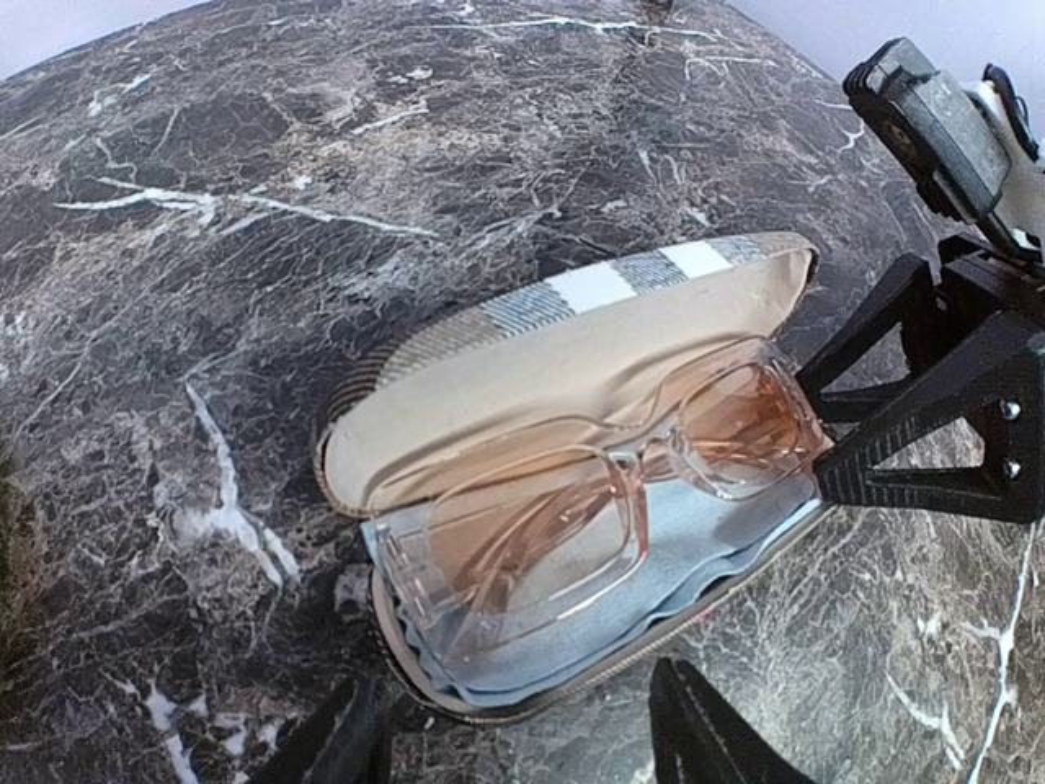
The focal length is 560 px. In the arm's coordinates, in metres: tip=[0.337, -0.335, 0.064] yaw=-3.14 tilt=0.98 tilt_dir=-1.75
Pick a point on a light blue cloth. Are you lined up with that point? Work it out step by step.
Light blue cloth: pixel (706, 538)
Spot straight below the gripper: (496, 692)
Offset right in the image ≈ 0.055 m
Offset up in the image ≈ 0.036 m
Image right, in the arm's axes = (cos(yaw), sin(yaw)) = (cos(-3.14), sin(-3.14)) = (-1.000, -0.002)
Image up, in the arm's axes = (-sin(yaw), cos(yaw)) = (0.002, -1.000)
Move = offset right * image right + offset up * image up = 0.055 * (-1.000, -0.002) + 0.036 * (0.002, -1.000) = (-0.055, -0.036) m
Goal = tip + move = (0.337, -0.335) + (-0.055, -0.036) = (0.282, -0.371) m
Distance to move = sqrt((-0.055)^2 + (-0.036)^2) = 0.066 m
Lined up (within 0.02 m)? 0.066 >= 0.02, so no
